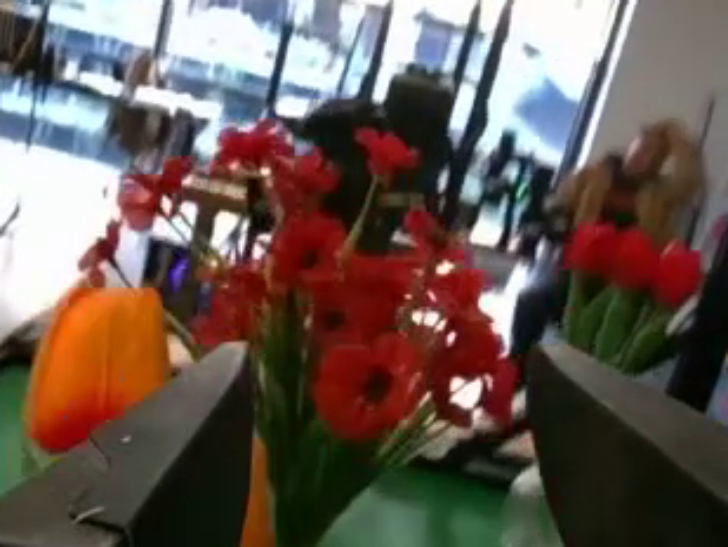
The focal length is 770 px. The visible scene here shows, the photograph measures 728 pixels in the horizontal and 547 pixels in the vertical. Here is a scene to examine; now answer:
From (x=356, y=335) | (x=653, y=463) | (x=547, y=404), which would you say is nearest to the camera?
(x=653, y=463)

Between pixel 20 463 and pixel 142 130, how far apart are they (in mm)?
4250

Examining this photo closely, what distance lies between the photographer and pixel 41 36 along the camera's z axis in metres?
4.125

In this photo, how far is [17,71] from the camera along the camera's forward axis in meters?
4.116

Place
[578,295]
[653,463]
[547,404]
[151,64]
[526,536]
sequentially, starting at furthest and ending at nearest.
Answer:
[151,64] → [526,536] → [578,295] → [547,404] → [653,463]

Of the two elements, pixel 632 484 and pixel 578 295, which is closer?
pixel 632 484

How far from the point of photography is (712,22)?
4809 millimetres

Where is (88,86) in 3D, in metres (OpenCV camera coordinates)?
(-1.671, -1.134, 4.488)

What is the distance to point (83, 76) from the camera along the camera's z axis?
4508 millimetres

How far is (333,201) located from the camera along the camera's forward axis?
373 millimetres

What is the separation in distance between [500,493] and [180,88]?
439.8 cm

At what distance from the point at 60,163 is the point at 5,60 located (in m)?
0.788

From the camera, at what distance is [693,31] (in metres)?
4.835

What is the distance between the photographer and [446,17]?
4.799 metres

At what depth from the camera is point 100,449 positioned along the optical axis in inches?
2.85

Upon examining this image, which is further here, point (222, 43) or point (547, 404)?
point (222, 43)

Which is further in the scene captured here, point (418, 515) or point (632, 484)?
point (418, 515)

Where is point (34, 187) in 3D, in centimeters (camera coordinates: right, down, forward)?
(-209.9, -54.6, 471.2)

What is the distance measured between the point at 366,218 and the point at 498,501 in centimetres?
56.7

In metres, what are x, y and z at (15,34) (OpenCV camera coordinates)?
(-1.935, -1.326, 4.068)

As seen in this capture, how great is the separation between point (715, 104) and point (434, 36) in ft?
6.001

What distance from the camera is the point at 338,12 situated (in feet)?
15.567

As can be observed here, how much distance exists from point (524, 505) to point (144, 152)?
435.1cm
